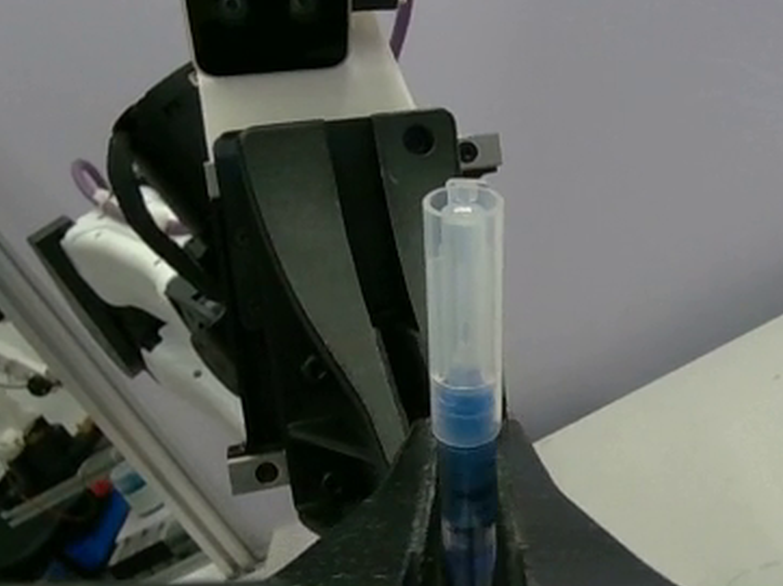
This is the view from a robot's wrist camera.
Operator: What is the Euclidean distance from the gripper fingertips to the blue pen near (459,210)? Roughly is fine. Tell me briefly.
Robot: Estimated at 5 centimeters.
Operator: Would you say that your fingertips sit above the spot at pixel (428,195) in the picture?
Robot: No.
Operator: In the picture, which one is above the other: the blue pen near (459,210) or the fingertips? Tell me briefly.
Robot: The blue pen near (459,210) appears above the fingertips in the picture.
